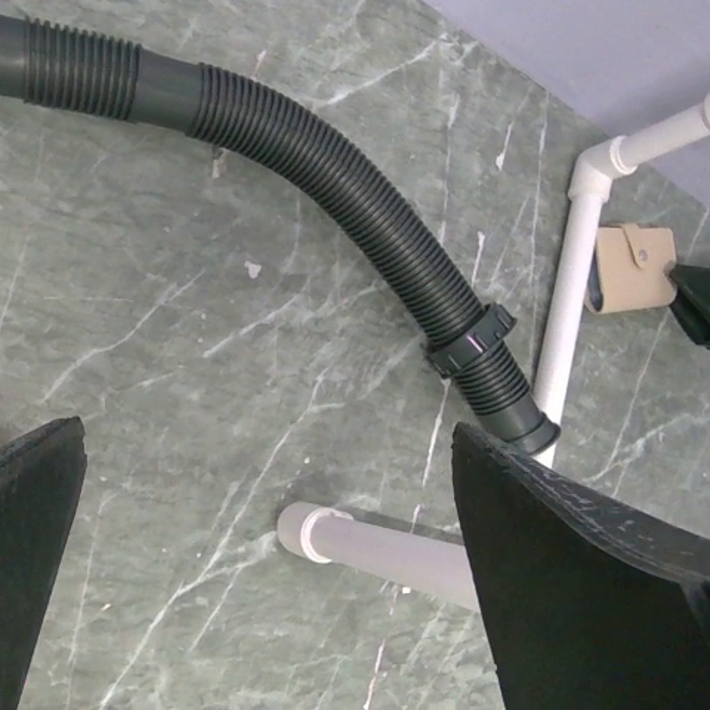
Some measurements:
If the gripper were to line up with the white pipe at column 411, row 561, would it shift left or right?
right
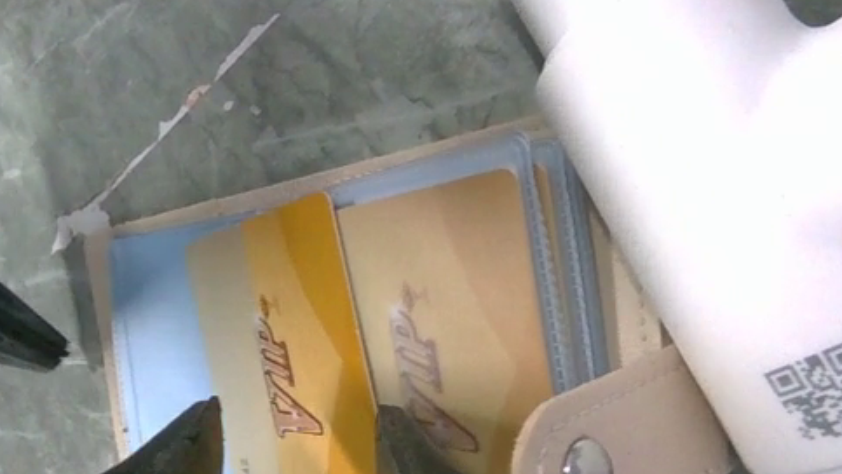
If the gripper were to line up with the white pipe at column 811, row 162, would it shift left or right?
right
